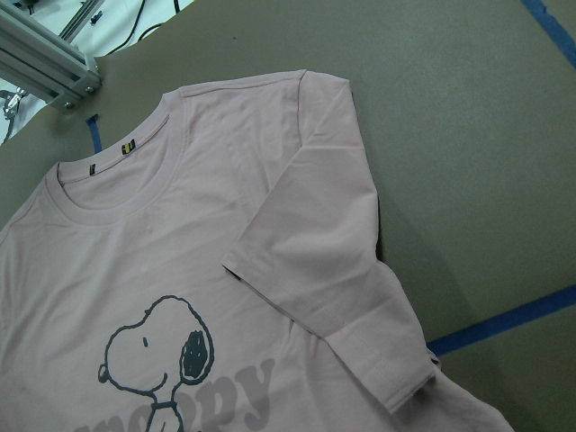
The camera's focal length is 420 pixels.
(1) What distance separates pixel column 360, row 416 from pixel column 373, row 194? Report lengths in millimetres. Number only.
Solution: 152
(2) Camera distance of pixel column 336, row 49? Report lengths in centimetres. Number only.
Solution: 35.6
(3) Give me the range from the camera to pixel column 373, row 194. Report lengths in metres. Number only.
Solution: 0.308
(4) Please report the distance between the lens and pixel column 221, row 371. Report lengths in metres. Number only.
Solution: 0.323
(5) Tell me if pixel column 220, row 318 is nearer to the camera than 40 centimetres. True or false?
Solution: true
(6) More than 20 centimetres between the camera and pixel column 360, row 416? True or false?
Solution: true
